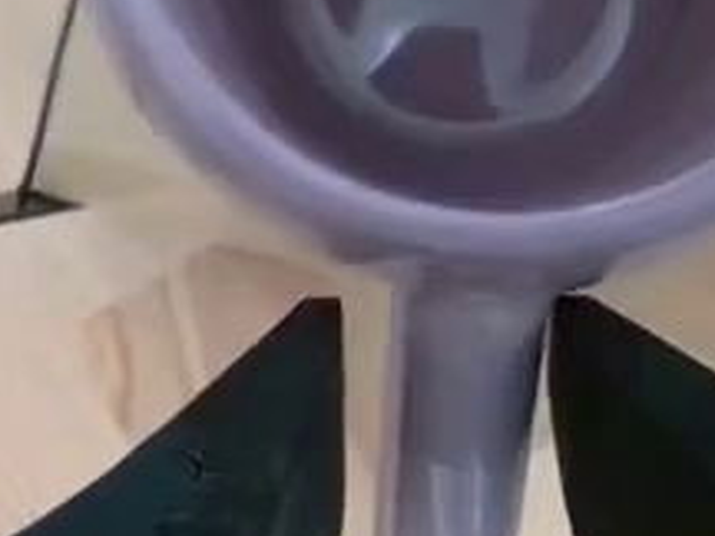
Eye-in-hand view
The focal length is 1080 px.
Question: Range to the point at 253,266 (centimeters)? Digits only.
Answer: 25.1

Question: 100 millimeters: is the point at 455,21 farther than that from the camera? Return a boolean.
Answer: true

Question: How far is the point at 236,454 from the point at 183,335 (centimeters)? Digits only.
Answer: 18.5

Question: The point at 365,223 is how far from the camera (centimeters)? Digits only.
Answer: 9.3

